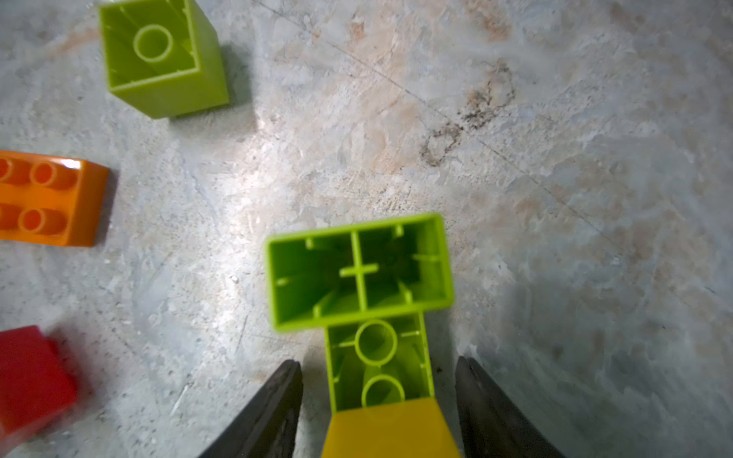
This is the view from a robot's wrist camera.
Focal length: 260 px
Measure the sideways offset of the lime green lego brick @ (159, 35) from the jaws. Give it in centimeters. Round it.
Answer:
left by 8
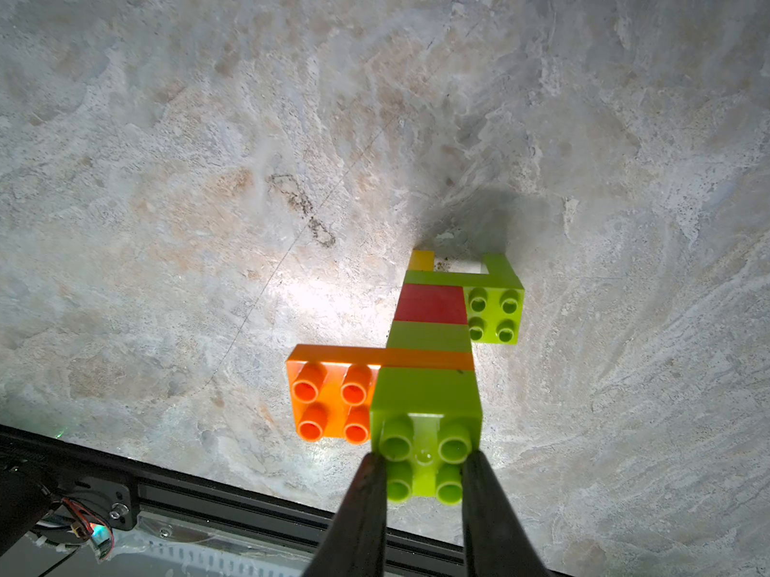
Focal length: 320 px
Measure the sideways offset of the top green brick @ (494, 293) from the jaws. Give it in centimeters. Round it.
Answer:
right by 4
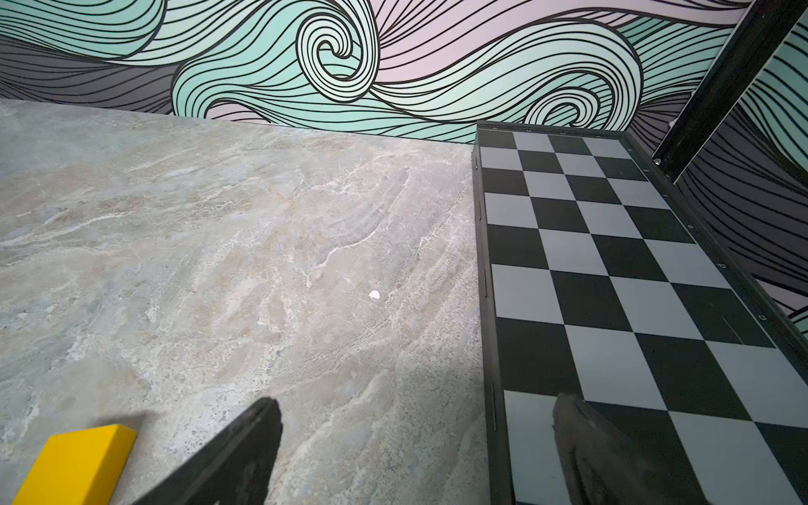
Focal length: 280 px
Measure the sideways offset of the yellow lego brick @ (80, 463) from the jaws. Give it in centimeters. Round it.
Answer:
left by 16
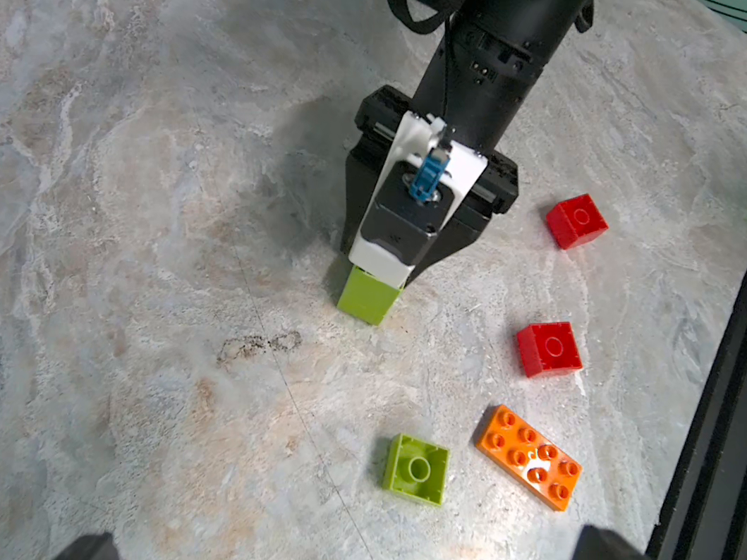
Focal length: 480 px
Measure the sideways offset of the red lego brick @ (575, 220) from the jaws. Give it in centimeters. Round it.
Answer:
right by 18
